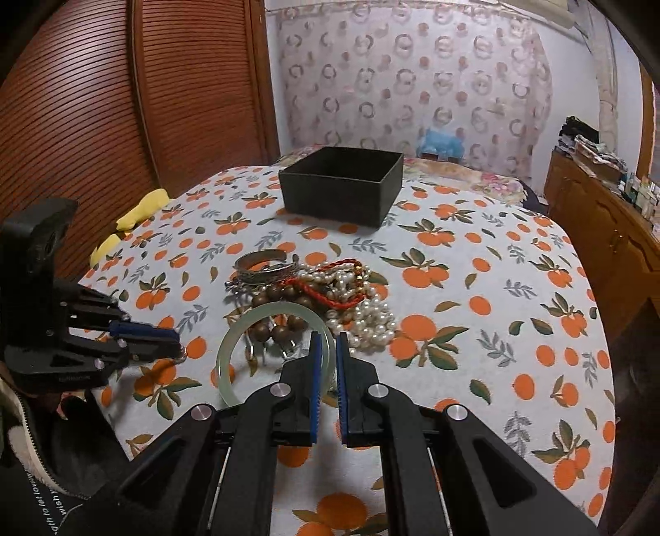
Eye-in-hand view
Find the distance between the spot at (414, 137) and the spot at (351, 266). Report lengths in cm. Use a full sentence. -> The direct distance between the spot at (414, 137) and the spot at (351, 266) works out to 205.5 cm.
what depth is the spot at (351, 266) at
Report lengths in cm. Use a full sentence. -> Measured from the camera, the spot at (351, 266) is 21.7 cm away.
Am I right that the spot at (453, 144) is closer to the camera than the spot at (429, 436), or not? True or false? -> false
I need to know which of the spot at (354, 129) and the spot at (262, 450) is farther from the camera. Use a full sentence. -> Ranking the spot at (354, 129) and the spot at (262, 450) by depth, the farther comes out as the spot at (354, 129).
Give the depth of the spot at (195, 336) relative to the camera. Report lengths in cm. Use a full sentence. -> Along the camera's viewing axis, the spot at (195, 336) is 18.8 cm out.
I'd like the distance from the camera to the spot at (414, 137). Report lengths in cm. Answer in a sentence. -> The distance between the camera and the spot at (414, 137) comes out to 178.1 cm.
